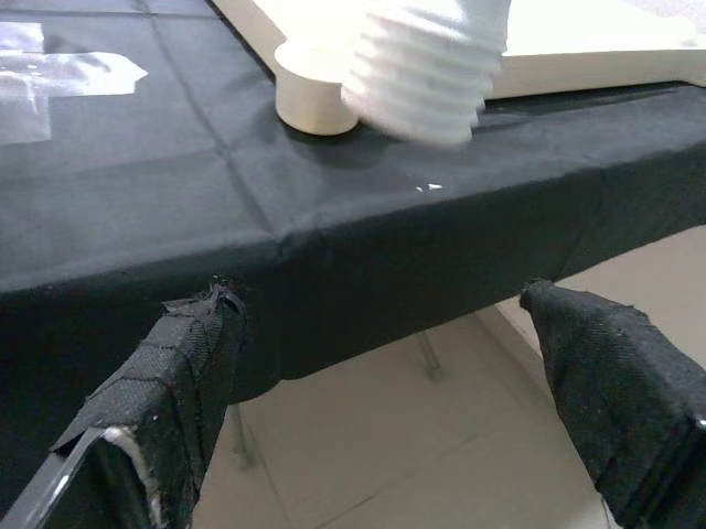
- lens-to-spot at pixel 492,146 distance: 30 centimetres
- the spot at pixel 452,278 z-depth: 28 centimetres
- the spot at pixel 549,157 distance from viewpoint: 30 centimetres
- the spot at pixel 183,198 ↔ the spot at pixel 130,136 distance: 6 centimetres
